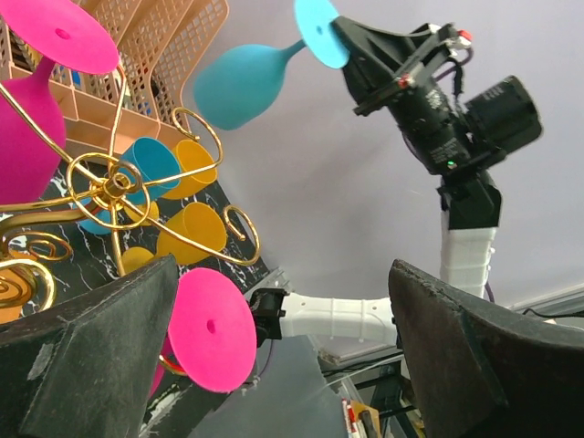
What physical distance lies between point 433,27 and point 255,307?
1.584 feet

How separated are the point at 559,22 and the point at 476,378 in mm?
745

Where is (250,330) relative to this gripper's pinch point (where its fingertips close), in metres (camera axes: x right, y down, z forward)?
(-0.022, 0.055, 0.092)

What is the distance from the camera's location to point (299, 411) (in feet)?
2.506

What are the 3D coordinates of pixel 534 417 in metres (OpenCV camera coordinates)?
(0.045, 0.035, 0.064)

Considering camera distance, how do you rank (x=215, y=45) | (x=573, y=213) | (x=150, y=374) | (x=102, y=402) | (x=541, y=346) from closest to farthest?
(x=541, y=346) → (x=102, y=402) → (x=150, y=374) → (x=573, y=213) → (x=215, y=45)

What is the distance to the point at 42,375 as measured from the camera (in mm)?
68

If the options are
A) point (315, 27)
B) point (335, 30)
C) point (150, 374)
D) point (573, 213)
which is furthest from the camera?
point (573, 213)

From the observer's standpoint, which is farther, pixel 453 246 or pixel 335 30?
pixel 453 246

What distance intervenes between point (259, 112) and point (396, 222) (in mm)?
481

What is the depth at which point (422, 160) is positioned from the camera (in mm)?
415

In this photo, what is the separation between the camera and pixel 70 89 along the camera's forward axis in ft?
1.765

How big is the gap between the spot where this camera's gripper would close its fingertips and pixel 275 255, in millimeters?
792

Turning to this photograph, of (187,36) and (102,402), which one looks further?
(187,36)

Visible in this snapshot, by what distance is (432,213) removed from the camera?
75.1 cm

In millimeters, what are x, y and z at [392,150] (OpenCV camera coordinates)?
(226, -150, 752)

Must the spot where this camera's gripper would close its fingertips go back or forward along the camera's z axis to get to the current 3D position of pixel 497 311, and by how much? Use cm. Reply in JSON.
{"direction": "back", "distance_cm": 6.0}

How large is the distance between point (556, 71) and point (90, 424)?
2.582 feet

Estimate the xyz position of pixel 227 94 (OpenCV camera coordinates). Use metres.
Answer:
(-0.063, -0.140, 0.393)

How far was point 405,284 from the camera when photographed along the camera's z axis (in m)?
0.127

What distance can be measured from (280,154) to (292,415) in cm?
57.9

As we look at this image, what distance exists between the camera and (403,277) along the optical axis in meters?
0.129

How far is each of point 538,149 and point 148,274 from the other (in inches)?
29.22

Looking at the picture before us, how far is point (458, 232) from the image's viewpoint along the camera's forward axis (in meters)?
0.434

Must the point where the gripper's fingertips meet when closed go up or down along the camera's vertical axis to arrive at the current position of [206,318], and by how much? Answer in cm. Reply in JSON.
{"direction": "down", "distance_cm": 4.0}

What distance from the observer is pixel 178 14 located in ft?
2.245

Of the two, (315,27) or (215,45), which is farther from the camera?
(215,45)
